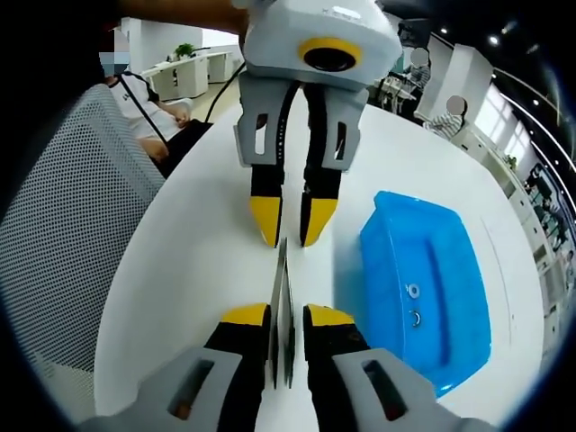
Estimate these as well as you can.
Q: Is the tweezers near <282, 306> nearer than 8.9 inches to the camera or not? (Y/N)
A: Y
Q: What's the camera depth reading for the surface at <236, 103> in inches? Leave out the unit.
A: 14
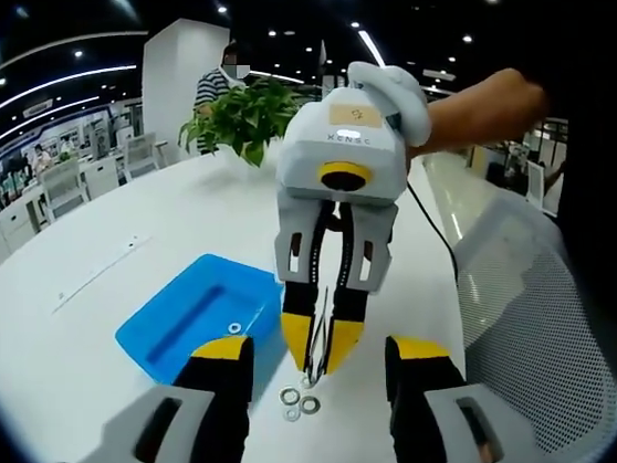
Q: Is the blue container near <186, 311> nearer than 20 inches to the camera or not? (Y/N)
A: Y
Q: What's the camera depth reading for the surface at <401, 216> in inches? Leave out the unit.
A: 21
